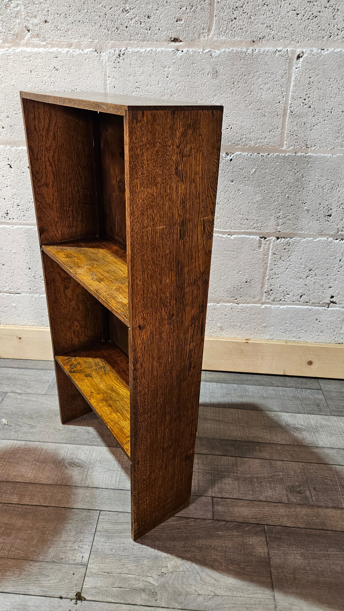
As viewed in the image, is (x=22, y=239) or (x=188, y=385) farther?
(x=22, y=239)

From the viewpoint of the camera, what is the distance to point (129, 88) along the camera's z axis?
58.6 inches

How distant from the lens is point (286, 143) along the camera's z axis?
4.95 ft

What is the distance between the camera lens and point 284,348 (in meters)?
1.85

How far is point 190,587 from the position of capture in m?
1.09

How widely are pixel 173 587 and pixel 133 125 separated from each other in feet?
3.63

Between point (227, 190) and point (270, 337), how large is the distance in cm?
67

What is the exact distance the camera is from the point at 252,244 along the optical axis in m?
1.66

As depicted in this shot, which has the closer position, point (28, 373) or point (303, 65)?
point (303, 65)

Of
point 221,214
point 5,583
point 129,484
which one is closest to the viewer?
point 5,583

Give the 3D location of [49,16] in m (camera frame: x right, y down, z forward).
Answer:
(-0.41, -0.97, 1.42)

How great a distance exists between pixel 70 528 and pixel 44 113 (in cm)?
120

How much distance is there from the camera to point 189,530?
1236mm

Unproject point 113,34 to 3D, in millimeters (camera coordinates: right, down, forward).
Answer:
(-198, -914, 1424)

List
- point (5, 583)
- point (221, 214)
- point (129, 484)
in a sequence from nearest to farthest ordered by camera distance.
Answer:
point (5, 583) → point (129, 484) → point (221, 214)

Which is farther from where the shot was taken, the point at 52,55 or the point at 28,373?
the point at 28,373

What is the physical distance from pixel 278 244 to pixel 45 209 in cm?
88

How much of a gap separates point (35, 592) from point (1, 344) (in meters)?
1.15

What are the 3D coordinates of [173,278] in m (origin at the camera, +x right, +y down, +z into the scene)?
(0.00, -0.06, 0.93)

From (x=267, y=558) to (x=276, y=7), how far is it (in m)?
1.66

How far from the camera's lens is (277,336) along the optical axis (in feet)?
6.07

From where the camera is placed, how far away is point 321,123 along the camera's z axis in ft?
4.84

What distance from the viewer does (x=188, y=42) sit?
4.61 feet
